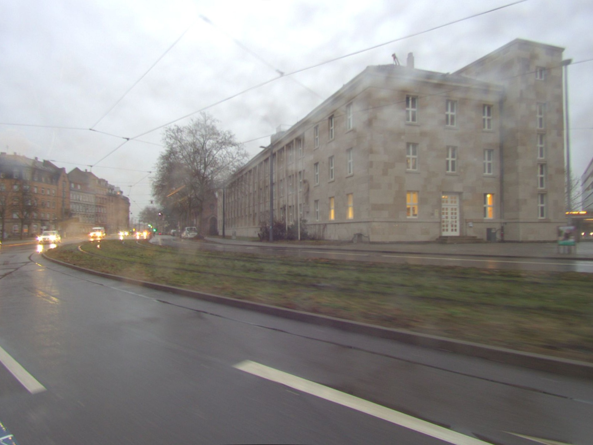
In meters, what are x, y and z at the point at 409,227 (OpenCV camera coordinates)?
(8.26, 0.40, 28.00)

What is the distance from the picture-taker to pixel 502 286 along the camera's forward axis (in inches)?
368

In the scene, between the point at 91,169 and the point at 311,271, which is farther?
the point at 91,169

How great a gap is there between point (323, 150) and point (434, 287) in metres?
26.7

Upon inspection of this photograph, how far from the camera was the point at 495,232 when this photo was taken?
29203 millimetres

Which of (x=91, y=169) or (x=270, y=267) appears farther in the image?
(x=91, y=169)

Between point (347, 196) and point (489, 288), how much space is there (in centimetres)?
2175

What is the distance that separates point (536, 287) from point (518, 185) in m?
24.3

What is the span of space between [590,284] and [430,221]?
19532 millimetres

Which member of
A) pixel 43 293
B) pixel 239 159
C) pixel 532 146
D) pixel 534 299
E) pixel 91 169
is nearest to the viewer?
pixel 534 299

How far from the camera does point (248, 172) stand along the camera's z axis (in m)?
62.4

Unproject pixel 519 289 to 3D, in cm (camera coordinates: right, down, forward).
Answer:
(501, 148, 878)

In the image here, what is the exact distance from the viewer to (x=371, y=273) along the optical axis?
11.8m

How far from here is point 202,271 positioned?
491 inches

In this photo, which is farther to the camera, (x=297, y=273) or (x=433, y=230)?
(x=433, y=230)

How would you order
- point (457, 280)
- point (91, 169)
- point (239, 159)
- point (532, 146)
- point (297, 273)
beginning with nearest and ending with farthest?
1. point (457, 280)
2. point (297, 273)
3. point (91, 169)
4. point (532, 146)
5. point (239, 159)

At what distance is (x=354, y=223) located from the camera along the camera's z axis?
28.8m

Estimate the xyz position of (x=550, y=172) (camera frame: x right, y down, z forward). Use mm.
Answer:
(20185, -3868, 31135)

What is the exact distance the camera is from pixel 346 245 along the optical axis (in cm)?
2743

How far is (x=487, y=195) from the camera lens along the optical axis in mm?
30996

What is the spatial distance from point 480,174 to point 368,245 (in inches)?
448

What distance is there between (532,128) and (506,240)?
28.9 ft

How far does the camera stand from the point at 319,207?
3514cm
